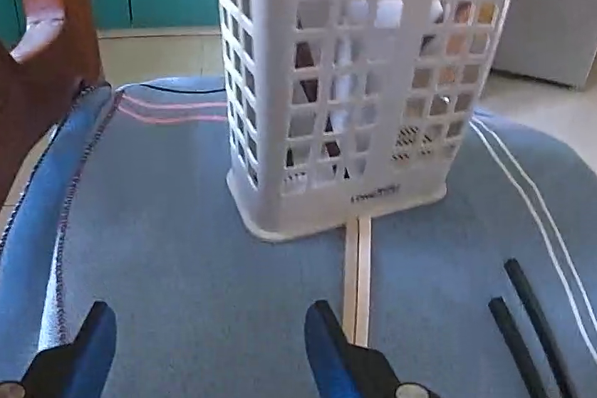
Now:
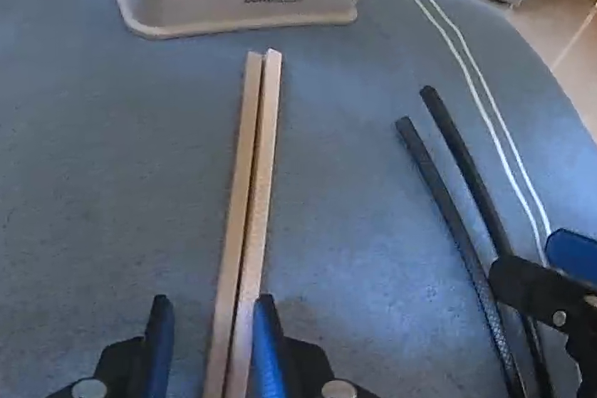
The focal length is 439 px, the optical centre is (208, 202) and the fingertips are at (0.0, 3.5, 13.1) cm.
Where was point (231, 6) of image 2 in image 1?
[339, 208]
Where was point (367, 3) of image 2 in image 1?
[454, 173]
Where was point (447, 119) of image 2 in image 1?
[526, 288]
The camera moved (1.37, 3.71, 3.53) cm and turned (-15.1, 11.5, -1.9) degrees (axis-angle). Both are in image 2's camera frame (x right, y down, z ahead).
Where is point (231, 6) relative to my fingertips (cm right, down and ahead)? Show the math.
Same point in image 1: (339, 208)
Lens distortion: too large to triangulate
Depth by eye ≈ 19.6 cm
Right of the camera ≈ 1.1 cm
Down from the camera ≈ -9.4 cm
From the fingertips = (right, down, depth) − fingertips = (1.1, -9.4, 19.6) − (0.0, 3.5, 13.1) = (1.1, -12.9, 6.5) cm
Between the fingers? no
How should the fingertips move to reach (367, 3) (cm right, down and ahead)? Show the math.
Same point in image 1: (454, 173)
Lens distortion: too large to triangulate
Depth by eye ≈ 23.7 cm
Right of the camera ≈ 9.8 cm
Down from the camera ≈ -12.3 cm
From the fingertips = (right, down, depth) − fingertips = (9.8, -12.3, 23.7) − (0.0, 3.5, 13.1) = (9.8, -15.8, 10.6) cm
Between the fingers? no
